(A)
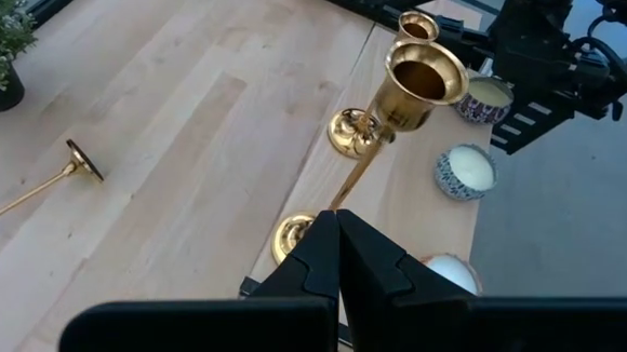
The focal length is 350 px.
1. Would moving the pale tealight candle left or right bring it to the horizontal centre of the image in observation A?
Left.
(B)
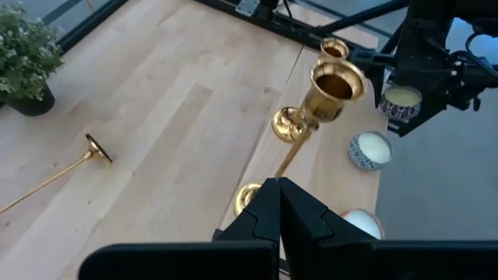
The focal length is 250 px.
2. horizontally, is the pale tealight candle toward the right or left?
Right.
